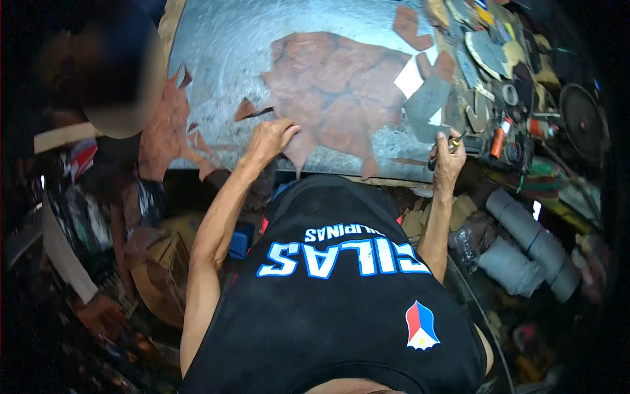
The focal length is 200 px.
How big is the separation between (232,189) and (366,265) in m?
0.271

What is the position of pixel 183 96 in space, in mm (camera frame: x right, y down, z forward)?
(-326, -262, 400)

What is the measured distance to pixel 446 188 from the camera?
13.19 inches

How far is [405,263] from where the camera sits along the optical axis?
8.89 inches

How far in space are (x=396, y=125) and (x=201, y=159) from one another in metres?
0.491

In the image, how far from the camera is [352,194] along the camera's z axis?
386 millimetres

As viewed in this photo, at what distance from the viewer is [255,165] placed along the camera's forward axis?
0.379 m

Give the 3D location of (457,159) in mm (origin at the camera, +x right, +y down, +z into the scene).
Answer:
(287, -75, 309)

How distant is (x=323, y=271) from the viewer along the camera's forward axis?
0.238 m

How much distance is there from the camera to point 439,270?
1.171ft

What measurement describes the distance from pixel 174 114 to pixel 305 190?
40.4 cm

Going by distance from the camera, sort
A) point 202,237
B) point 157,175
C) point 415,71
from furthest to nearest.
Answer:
point 157,175 > point 415,71 > point 202,237

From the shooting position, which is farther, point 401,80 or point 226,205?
point 401,80

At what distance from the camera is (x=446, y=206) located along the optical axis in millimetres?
343

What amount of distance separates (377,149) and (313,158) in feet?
0.512

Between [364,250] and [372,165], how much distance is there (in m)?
0.267

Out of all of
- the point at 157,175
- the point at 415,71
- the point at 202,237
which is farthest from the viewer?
the point at 157,175

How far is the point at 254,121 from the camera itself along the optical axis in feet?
1.431

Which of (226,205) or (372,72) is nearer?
(226,205)

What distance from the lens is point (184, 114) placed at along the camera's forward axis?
0.417 m

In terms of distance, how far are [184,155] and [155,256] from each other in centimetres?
71.4

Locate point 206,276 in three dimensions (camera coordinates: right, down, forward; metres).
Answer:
(-0.168, 0.128, 0.280)
